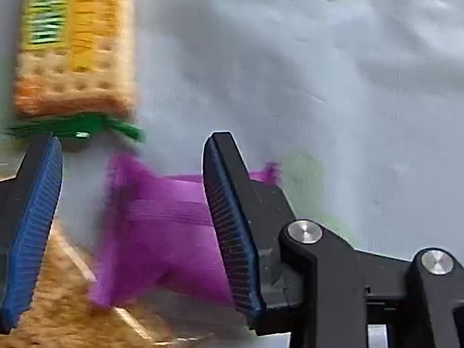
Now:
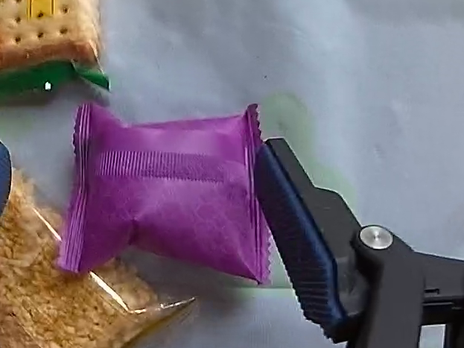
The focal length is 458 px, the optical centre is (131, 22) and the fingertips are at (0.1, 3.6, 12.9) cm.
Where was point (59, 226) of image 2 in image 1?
[88, 264]
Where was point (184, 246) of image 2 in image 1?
[207, 285]
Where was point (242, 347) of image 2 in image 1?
out of view
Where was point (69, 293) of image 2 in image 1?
[96, 325]
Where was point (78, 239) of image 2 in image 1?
[110, 276]
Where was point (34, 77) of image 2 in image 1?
[70, 125]
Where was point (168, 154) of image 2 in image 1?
[195, 203]
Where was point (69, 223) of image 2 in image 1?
[99, 262]
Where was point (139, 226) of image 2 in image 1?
[171, 266]
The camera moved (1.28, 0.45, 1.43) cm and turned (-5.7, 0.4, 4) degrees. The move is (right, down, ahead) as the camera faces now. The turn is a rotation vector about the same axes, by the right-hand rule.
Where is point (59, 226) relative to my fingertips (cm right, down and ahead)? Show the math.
Match in image 1: (88, 264)
Lens distortion: too large to triangulate
Depth ≈ 13.8 cm
Right of the camera ≈ -2.4 cm
Down from the camera ≈ 6.7 cm
From the fingertips = (right, down, depth) − fingertips = (-2.4, 6.7, 13.8) − (0.1, 3.6, 12.9) = (-2.5, 3.1, 0.9) cm
Between the fingers? no
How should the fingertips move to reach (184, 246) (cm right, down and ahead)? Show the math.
Match in image 1: (207, 285)
Lens distortion: too large to triangulate
Depth ≈ 11.7 cm
Right of the camera ≈ 1.5 cm
Down from the camera ≈ 6.3 cm
From the fingertips = (right, down, depth) − fingertips = (1.5, 6.3, 11.7) − (0.1, 3.6, 12.9) = (1.4, 2.7, -1.2) cm
Between the fingers? no
